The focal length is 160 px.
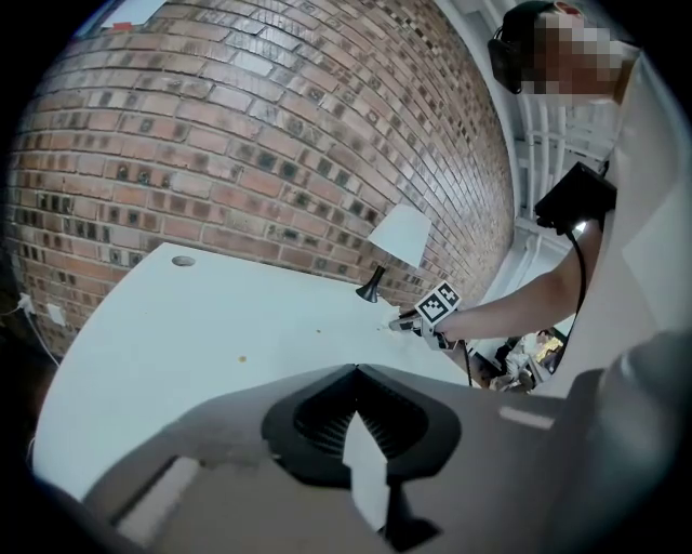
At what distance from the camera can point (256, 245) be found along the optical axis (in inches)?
18.02

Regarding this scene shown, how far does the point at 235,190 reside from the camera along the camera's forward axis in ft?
1.17

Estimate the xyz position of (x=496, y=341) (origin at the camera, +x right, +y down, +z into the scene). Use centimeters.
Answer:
(254.5, 104.3, 217.1)

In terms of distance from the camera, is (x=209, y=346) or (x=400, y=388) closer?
(x=400, y=388)

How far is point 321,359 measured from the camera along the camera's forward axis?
0.857 feet

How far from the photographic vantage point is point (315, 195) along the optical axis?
1.549 ft

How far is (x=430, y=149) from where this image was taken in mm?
577

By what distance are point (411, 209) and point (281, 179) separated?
0.41m

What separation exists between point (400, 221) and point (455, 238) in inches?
31.19

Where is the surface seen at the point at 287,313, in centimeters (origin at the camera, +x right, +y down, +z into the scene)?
(-13.3, 6.8, 33.1)

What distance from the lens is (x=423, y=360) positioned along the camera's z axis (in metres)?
0.39

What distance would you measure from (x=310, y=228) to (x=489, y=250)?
6.884ft

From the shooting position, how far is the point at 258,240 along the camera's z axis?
1.492 feet

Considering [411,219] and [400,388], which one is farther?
[411,219]

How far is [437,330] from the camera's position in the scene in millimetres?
349

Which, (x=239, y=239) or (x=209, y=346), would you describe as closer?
(x=209, y=346)

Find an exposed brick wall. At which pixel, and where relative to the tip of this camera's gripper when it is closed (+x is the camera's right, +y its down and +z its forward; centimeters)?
(250, 142), offset (-26.7, -41.6, 20.0)

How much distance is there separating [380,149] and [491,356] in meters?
3.39
